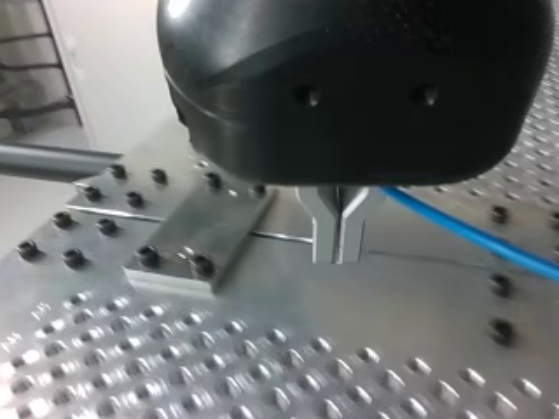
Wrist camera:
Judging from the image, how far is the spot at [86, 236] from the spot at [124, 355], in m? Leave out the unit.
0.101

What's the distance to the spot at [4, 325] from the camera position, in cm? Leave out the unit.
24.6

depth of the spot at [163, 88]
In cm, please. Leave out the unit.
167.8

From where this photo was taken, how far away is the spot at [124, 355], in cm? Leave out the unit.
22.5

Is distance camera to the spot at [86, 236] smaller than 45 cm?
yes

